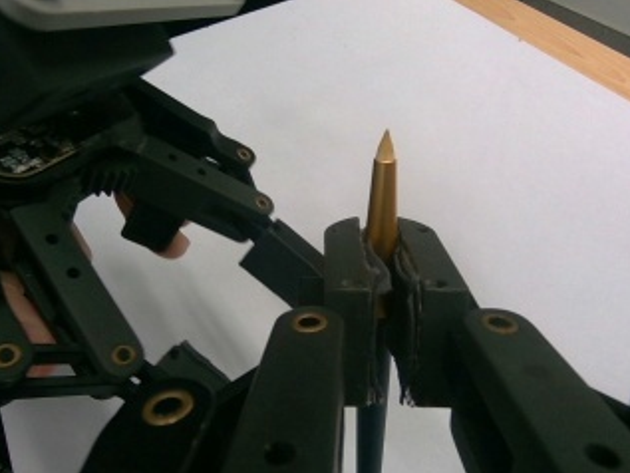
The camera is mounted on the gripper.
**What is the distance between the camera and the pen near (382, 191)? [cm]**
9.6 centimetres

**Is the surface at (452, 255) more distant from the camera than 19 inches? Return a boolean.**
false

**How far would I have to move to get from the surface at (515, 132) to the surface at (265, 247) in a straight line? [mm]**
274 millimetres

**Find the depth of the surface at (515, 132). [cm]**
34.1 centimetres

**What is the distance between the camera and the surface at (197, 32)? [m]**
0.437 metres

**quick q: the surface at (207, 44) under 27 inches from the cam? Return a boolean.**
true

